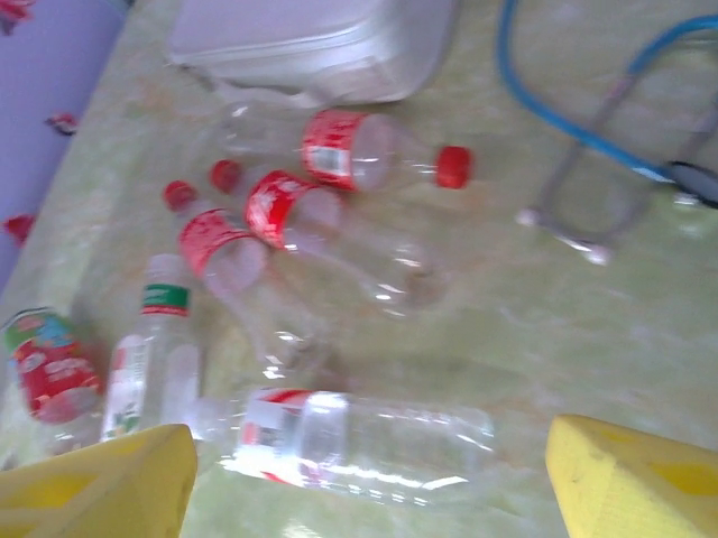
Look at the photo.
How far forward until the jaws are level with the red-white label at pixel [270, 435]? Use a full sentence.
Projected onto the approach axis, the distance from the fingertips to the red-white label at pixel [270, 435] comes to 5.6 inches.

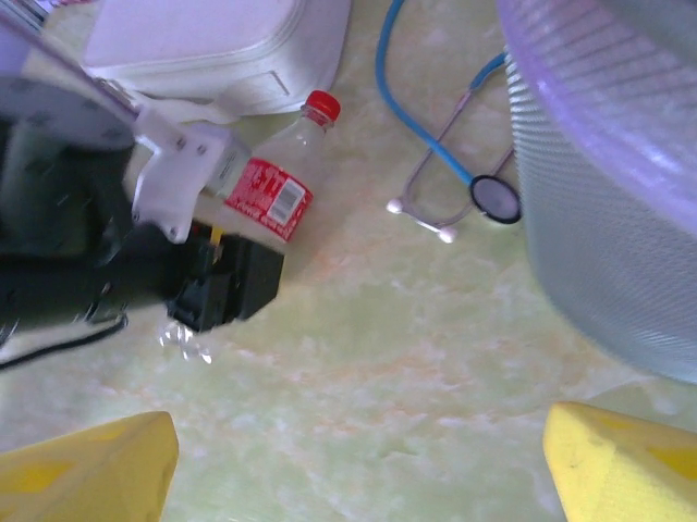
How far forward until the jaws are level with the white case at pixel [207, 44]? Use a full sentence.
Projected onto the approach axis, the distance from the fingertips to the white case at pixel [207, 44] comes to 13.6 inches.

